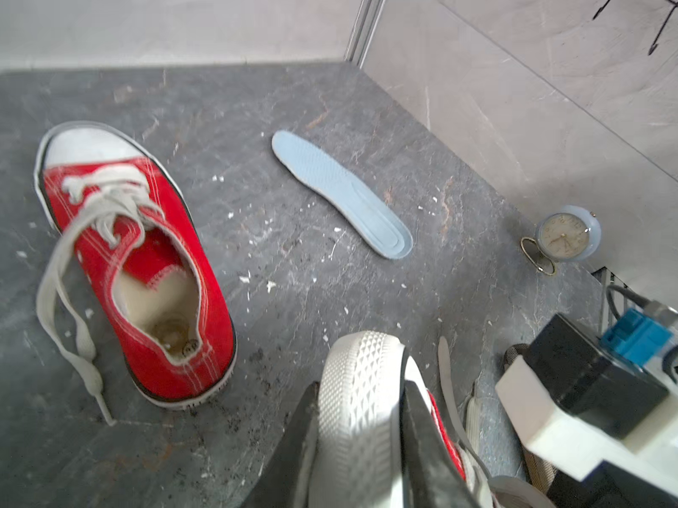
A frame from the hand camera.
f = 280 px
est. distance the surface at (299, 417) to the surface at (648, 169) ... 26.7 inches
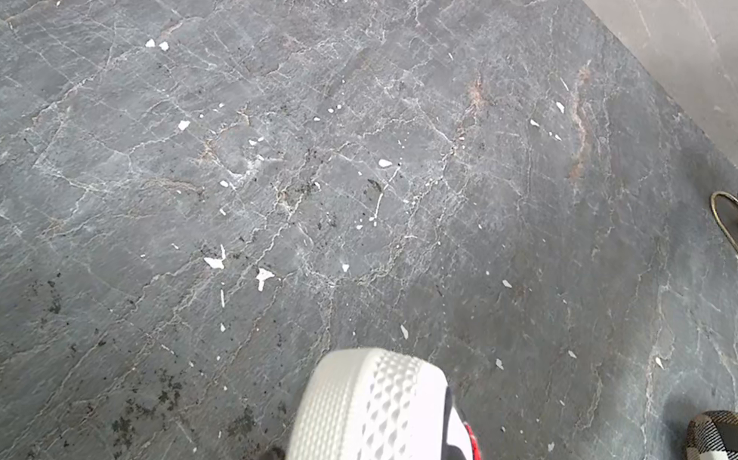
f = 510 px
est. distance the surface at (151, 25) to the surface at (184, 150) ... 3.2 inches
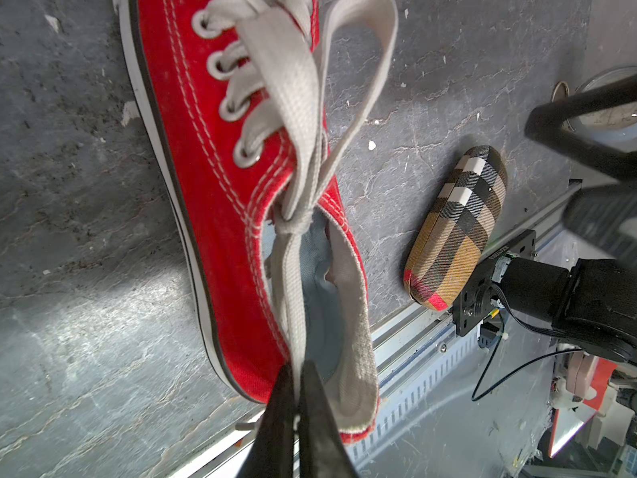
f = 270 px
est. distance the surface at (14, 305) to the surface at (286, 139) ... 5.4 inches
